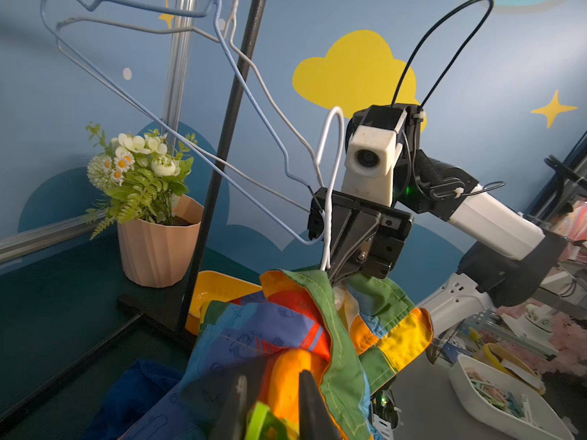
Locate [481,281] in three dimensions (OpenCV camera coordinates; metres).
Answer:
(0.323, 0.102, 0.457)

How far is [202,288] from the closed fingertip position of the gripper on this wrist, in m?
0.55

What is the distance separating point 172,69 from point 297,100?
1.174 feet

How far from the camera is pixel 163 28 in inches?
24.19

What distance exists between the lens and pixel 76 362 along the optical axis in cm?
34.5

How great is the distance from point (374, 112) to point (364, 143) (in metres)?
0.03

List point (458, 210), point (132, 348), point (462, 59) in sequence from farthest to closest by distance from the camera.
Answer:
1. point (462, 59)
2. point (132, 348)
3. point (458, 210)

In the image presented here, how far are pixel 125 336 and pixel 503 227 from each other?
0.65m

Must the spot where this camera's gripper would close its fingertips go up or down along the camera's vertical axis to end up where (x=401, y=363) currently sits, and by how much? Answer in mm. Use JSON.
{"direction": "down", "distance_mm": 92}

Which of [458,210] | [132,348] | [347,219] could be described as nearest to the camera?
[347,219]

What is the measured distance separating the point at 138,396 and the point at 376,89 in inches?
28.77

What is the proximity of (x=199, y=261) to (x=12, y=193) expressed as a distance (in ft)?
1.29

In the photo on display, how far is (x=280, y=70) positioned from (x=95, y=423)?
0.73 metres

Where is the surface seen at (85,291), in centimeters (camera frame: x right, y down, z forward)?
(-43.0, 13.8, 46.0)

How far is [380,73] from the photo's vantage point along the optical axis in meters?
0.64

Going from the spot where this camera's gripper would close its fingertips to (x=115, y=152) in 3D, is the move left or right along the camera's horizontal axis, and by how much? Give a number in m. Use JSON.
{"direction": "left", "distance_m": 0.282}

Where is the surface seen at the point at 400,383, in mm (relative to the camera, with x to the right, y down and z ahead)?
(268, 390, 632)

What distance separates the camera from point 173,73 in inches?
26.86

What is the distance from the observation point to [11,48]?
14.20 inches

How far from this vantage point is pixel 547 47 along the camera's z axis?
58.0 cm

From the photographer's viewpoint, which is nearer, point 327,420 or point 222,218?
point 327,420

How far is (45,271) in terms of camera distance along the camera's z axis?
45.7cm

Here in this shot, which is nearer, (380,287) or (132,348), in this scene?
(380,287)

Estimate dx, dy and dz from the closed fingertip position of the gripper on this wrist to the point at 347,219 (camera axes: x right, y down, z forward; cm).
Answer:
(6.1, -5.5, 16.0)

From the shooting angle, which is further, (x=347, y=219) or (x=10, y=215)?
(x=10, y=215)

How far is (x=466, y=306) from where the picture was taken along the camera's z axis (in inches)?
18.25

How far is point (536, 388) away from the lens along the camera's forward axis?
0.79 meters
